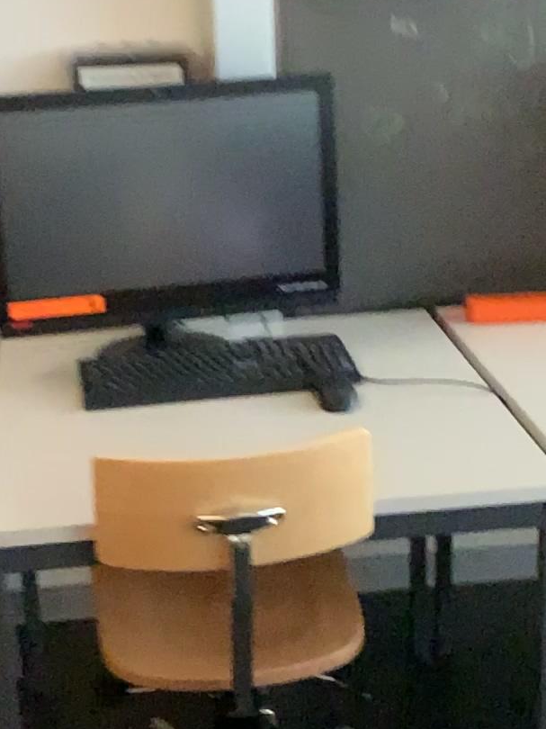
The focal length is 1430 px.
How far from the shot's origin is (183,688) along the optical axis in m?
2.11

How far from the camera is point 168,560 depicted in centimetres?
187

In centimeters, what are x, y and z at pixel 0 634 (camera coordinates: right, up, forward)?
(-43, -43, 228)

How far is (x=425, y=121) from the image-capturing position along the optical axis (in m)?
2.61

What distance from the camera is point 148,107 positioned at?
2311mm

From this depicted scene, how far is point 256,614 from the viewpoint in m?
2.09

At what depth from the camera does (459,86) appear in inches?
102

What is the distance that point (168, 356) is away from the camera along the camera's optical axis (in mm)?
2465

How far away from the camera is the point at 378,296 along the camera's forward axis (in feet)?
8.79

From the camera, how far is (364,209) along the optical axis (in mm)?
2638
